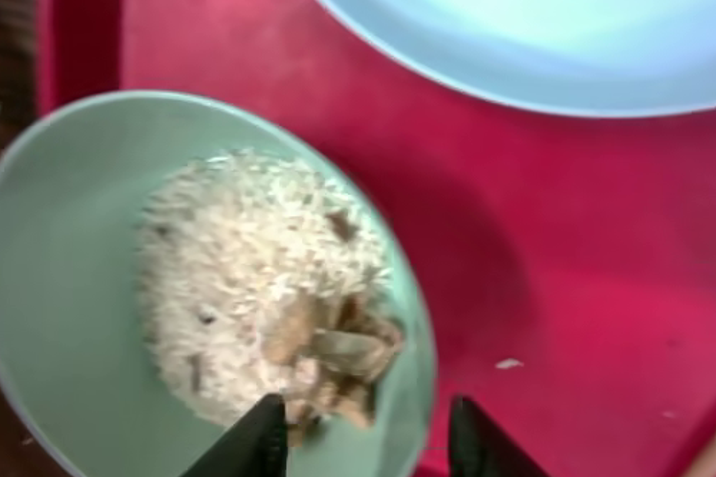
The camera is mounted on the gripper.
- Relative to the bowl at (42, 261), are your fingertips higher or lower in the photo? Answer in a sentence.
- The fingertips are lower in the photo.
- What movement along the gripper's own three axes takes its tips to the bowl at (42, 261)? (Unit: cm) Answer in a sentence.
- Using the gripper's own axes, the move from the fingertips to the bowl at (42, 261) is 8.5 centimeters left, 1.7 centimeters up and 3.5 centimeters forward.
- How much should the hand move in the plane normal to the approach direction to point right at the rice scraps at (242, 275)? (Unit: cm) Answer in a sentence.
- You point straight at the rice scraps at (242, 275) after moving 3.7 centimeters left and 0.5 centimeters up.
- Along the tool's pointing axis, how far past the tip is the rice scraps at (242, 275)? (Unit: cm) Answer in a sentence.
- The forward offset of the rice scraps at (242, 275) from the gripper's fingertips along the gripper's axis is 5.0 centimeters.
